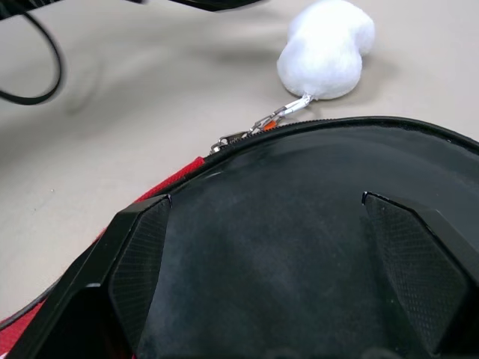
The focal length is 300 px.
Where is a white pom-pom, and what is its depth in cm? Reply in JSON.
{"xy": [319, 63], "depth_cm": 17.8}
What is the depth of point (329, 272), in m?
0.10
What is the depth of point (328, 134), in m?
0.14
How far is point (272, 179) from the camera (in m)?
0.13
